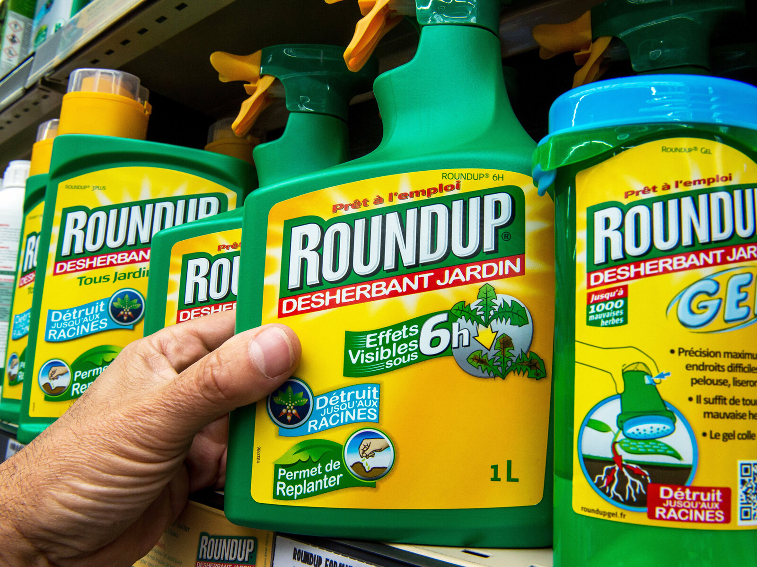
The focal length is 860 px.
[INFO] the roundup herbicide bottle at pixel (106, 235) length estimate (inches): 8.5
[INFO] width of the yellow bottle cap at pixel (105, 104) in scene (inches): 2.1
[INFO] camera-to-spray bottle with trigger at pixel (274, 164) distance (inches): 18.4
